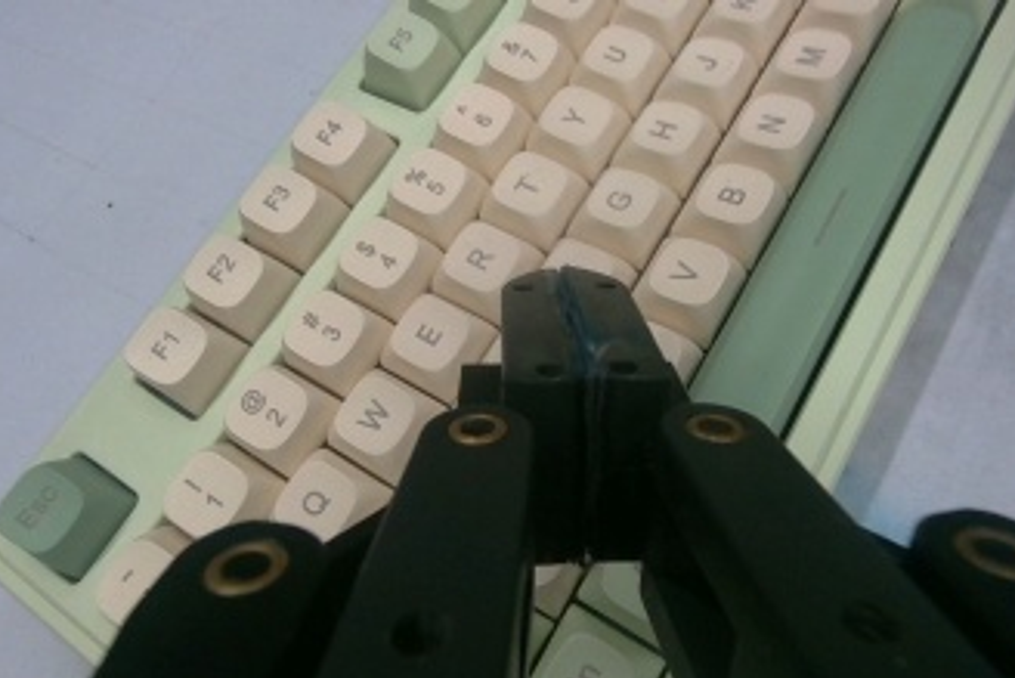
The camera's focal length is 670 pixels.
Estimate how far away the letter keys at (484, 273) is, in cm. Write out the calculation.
Actual size ≈ 1.8 cm
Edge pixels: (466, 309), (507, 232)
Apparent size = √((507 - 466)² + (309 - 232)²) = 87 px
Depth = focal length × actual size / apparent size = 670 × 1.8 / 87 = 13.9 cm
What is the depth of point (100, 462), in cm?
13.9
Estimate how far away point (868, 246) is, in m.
0.125
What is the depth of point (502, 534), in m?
0.063
